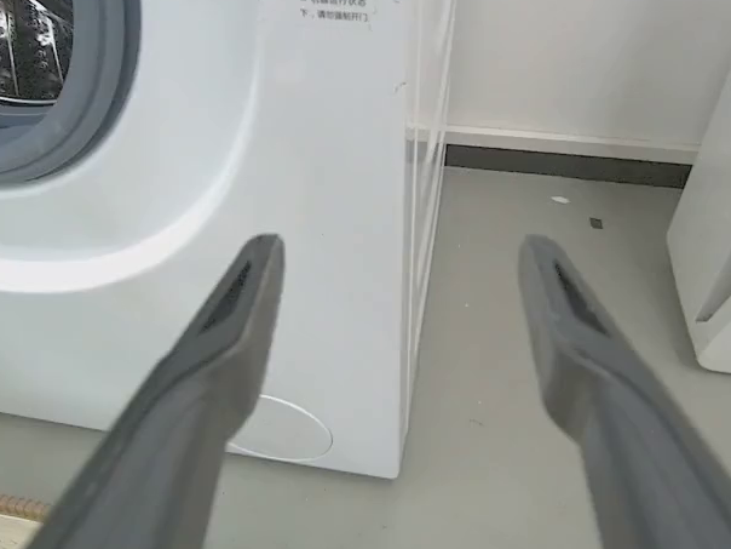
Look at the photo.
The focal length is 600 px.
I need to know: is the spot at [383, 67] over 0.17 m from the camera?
yes
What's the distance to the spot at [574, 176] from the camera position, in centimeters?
The depth is 90.1 cm.
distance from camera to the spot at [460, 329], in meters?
0.707 m, roughly.
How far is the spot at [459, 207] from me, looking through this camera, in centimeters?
About 86.5 cm from the camera.
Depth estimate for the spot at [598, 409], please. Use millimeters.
Its depth is about 80 mm.
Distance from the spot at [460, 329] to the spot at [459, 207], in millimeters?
Around 227 mm, point to point.
